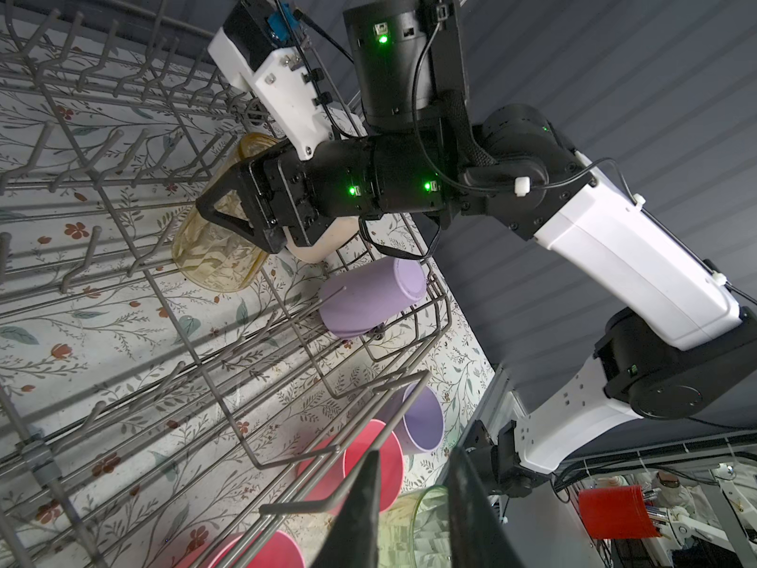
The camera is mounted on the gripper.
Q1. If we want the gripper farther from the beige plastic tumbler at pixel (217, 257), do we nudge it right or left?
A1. right

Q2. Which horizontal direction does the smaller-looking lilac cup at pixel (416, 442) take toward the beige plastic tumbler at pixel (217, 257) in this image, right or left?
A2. left

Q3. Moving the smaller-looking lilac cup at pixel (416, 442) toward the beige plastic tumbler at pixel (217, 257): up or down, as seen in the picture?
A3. up

